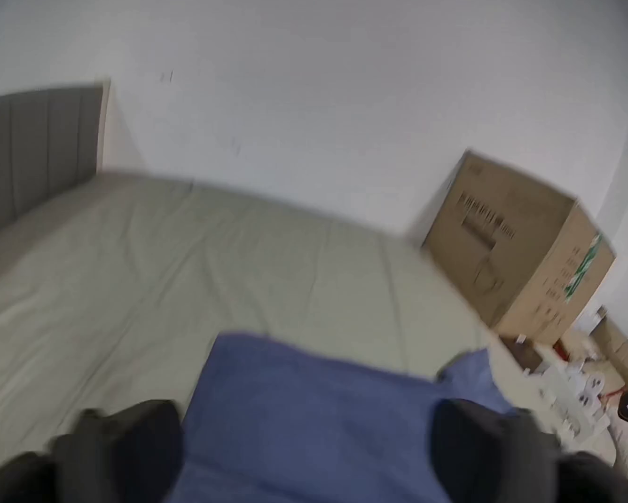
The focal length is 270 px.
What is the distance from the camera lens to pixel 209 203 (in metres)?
0.833

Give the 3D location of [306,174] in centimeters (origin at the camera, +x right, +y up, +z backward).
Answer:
(-2.8, 30.9, -105.2)

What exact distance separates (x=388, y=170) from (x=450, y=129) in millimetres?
347

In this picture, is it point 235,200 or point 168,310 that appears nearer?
point 168,310

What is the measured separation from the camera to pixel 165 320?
376 mm

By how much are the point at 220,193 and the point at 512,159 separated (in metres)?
1.370

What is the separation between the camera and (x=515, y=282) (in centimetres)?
68.2

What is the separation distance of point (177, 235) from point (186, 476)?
0.547m

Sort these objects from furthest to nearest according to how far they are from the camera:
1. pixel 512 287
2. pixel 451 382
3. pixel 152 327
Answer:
pixel 512 287, pixel 451 382, pixel 152 327

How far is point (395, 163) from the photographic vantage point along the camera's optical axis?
1.063 metres

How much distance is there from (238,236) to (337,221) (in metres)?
0.486

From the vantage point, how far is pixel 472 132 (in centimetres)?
100.5

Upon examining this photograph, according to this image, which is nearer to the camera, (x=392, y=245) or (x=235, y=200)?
(x=235, y=200)

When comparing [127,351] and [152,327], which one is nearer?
[127,351]

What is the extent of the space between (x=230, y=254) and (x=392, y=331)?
40.7 centimetres

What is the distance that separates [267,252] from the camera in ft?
2.201

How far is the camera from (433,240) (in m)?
1.175

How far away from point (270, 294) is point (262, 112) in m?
0.733

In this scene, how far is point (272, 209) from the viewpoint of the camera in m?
0.964

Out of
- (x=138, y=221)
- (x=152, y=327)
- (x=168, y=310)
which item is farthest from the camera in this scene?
(x=138, y=221)

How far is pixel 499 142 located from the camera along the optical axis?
1.027 m

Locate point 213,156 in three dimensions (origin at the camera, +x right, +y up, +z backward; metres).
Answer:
(-0.387, 0.381, -0.968)

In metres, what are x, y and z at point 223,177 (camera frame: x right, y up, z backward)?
(-0.356, 0.304, -1.013)
